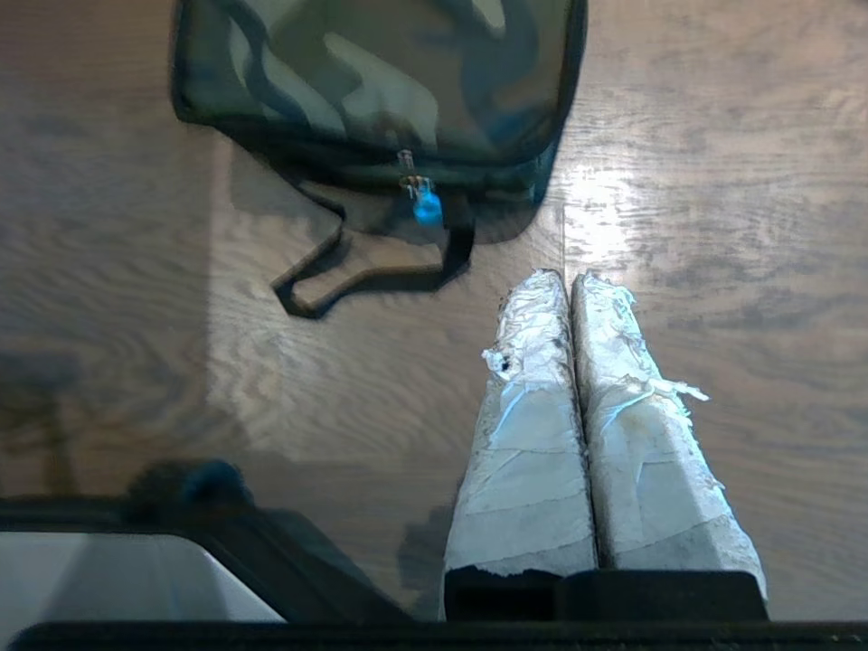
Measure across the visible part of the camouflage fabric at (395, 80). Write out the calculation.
Physical size ≈ 31.2 cm
Edge pixels: (174, 80), (572, 80)
Apparent size = 572 − 174 = 398 px
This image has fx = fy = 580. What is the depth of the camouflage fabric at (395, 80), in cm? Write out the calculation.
Distance = focal length × physical size / apparent size = 580 × 31.2 / 398 = 45.5 cm
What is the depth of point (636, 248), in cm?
60.6
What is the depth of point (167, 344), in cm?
62.1
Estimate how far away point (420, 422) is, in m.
0.608
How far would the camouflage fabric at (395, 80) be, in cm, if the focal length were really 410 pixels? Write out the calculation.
Distance = focal length × physical size / apparent size = 410 × 31.2 / 398 = 32.1 cm
